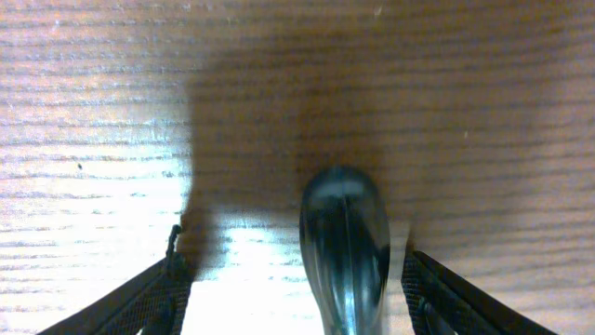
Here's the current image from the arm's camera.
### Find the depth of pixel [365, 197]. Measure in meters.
0.079 meters, roughly.

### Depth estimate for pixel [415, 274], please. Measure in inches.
Approximately 3.4 inches.

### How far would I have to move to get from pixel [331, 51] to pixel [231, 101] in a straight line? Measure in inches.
It's about 1.1 inches.

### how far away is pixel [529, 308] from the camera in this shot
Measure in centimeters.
Somewhere near 10.1 centimeters.

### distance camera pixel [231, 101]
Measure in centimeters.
8.0 centimeters from the camera.

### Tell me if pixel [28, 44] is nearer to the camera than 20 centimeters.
yes

